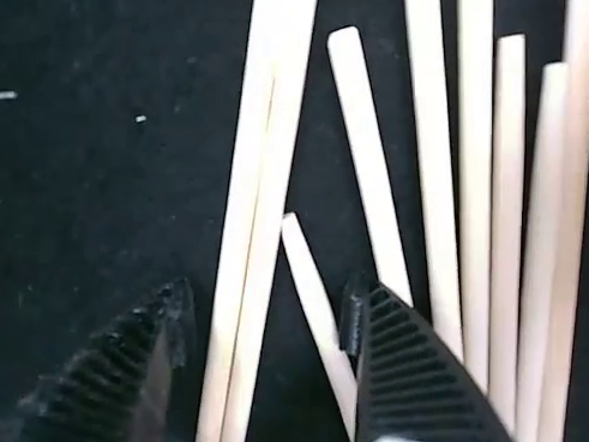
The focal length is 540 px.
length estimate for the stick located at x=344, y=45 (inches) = 2
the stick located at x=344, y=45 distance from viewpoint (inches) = 4
